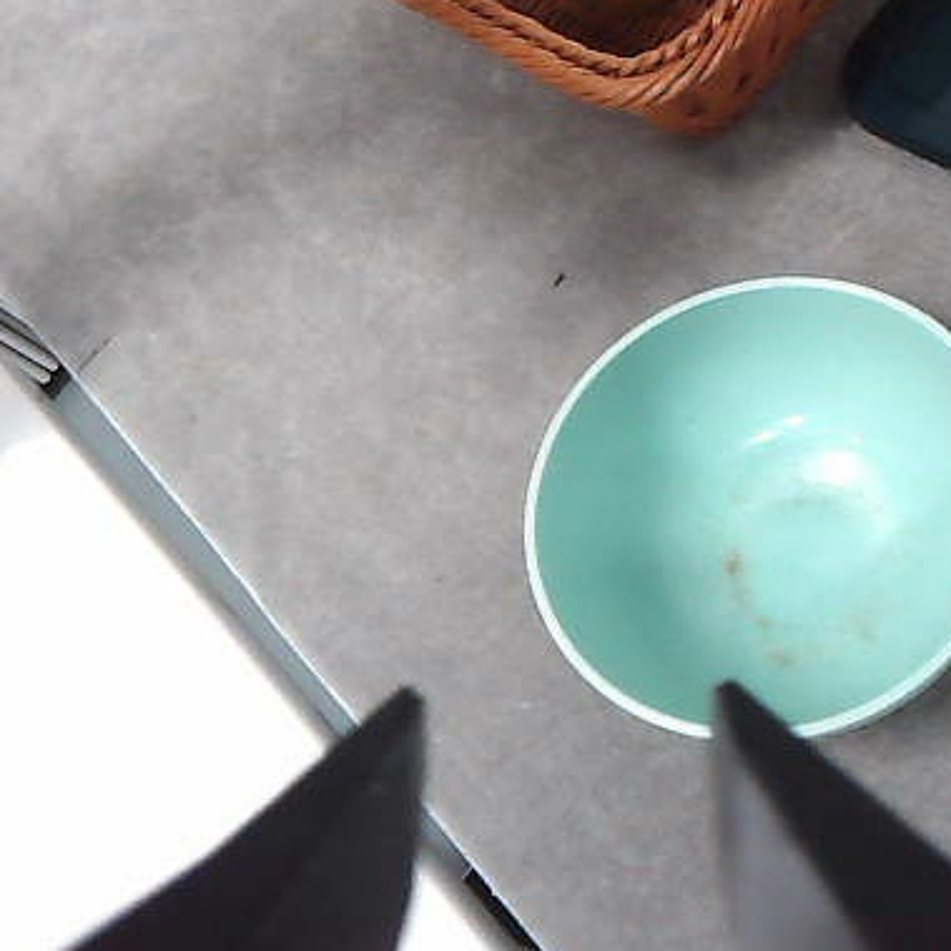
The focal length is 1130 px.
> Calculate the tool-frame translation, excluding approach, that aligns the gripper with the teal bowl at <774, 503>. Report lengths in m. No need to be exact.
right: 0.06 m, then down: 0.06 m
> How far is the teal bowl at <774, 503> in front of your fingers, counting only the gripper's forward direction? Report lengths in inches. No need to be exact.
8 in
